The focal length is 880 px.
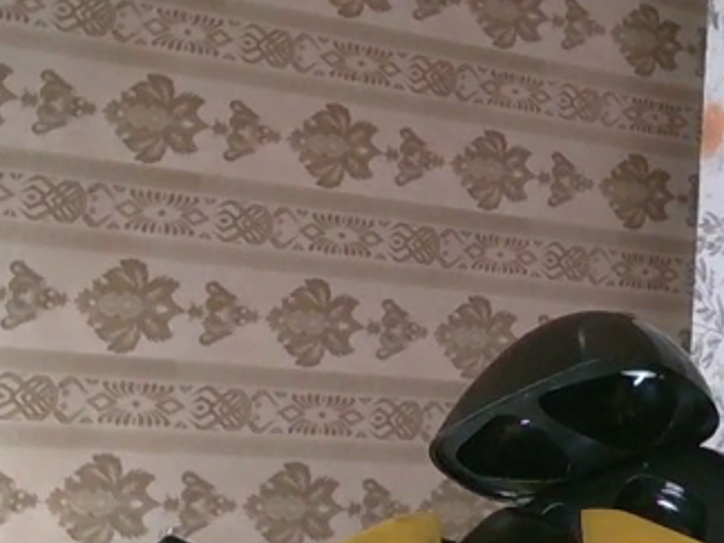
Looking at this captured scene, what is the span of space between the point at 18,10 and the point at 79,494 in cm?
35.6

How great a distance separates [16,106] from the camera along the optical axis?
0.672 metres

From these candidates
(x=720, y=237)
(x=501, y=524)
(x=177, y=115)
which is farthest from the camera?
(x=177, y=115)

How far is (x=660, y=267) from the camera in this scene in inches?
29.86

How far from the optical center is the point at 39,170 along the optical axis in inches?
26.48

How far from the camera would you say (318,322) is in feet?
2.311

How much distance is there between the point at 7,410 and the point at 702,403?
2.081 ft

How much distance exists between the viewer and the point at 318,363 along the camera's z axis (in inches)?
27.68

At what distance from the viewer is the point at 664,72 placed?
0.767m

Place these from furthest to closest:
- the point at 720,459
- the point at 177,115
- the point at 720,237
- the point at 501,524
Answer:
1. the point at 177,115
2. the point at 720,237
3. the point at 720,459
4. the point at 501,524

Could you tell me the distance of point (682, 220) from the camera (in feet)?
2.506

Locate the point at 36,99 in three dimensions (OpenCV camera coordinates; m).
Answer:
(-0.235, -0.127, 0.674)

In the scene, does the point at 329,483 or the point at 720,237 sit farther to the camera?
the point at 329,483

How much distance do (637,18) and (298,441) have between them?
1.559 ft

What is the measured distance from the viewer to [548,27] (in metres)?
0.750

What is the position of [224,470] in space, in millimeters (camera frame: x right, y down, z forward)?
(-100, 148, 687)

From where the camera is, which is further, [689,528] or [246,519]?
[246,519]

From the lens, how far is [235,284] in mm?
694

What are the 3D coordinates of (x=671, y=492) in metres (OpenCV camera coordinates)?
(0.039, 0.028, 0.107)

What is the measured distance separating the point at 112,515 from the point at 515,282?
35.4cm

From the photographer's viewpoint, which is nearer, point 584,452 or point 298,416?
point 584,452

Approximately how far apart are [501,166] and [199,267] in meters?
0.259

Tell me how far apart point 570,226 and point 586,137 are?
0.082 m
